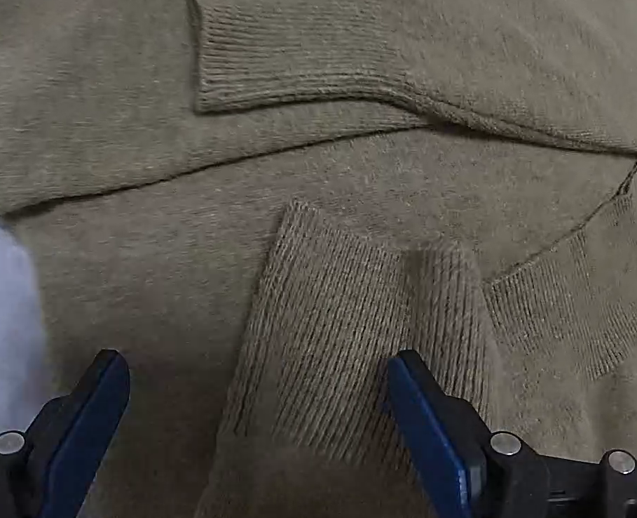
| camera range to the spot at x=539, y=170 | 17 centimeters |
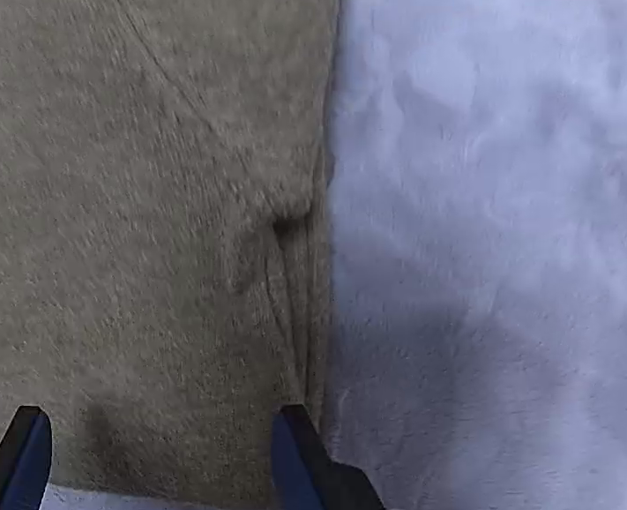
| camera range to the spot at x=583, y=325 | 16 centimeters |
